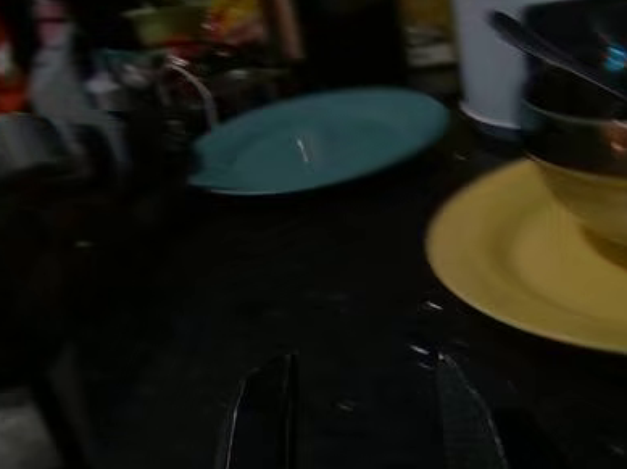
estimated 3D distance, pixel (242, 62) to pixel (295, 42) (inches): 5.3
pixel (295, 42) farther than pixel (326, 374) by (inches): 20.2
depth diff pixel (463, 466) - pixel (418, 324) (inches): -7.4
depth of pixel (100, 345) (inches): 12.7
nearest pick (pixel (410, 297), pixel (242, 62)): pixel (410, 297)
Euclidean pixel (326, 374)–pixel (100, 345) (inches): 5.2
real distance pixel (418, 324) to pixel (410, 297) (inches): 0.9
